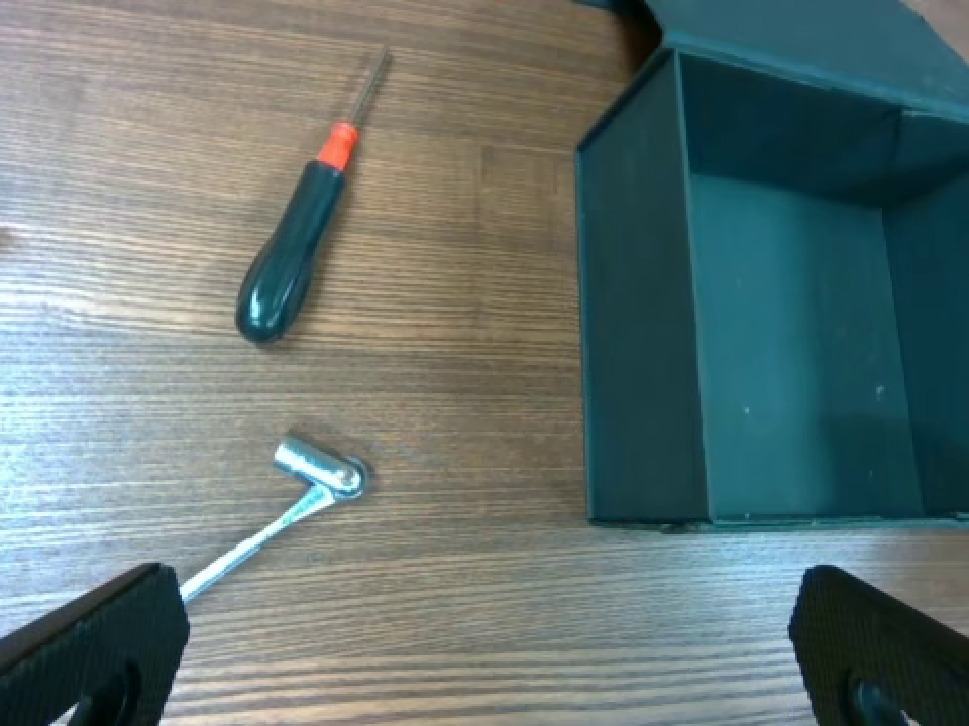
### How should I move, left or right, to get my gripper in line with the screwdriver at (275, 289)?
It's left for the screwdriver at (275, 289).

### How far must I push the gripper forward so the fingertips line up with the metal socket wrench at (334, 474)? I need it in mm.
Roughly 124 mm ahead of the tips.

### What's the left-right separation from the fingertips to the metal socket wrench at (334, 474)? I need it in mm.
57 mm left, roughly.

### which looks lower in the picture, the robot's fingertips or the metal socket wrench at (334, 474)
The robot's fingertips are lower in the picture.

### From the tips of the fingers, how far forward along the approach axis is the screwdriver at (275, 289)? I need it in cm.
Approx. 15.6 cm.

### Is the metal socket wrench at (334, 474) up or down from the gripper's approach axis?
It's down.

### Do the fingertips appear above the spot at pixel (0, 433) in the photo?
No.

